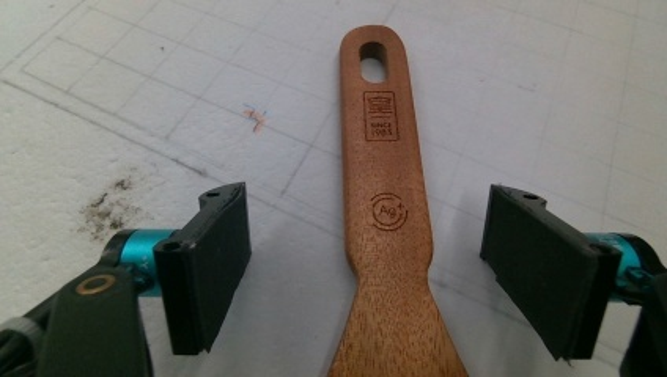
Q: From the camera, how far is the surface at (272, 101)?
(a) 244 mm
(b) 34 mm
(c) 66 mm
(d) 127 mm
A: (d)
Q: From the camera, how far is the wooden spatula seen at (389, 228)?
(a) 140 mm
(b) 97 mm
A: (b)
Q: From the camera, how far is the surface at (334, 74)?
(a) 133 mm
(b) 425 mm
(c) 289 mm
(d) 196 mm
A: (a)
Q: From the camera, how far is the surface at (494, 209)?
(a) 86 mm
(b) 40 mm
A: (a)
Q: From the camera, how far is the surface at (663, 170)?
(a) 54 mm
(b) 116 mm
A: (b)
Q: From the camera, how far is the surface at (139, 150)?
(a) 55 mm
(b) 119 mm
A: (b)
